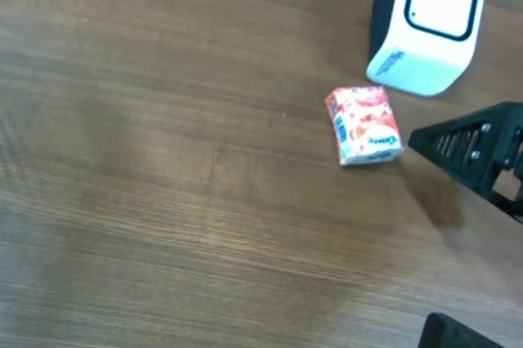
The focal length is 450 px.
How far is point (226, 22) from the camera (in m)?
0.467
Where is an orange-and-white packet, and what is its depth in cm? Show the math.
Pixel: (365, 125)
Edges: (355, 88), (373, 162)
Apparent size = sqrt((373 - 355)^2 + (162 - 88)^2) = 76 px
Real size ≈ 7.2 cm
Distance from the camera = focal length * real size / apparent size = 450 * 7.2 / 76 = 42.6 cm
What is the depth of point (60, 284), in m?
0.345
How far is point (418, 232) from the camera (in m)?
0.418
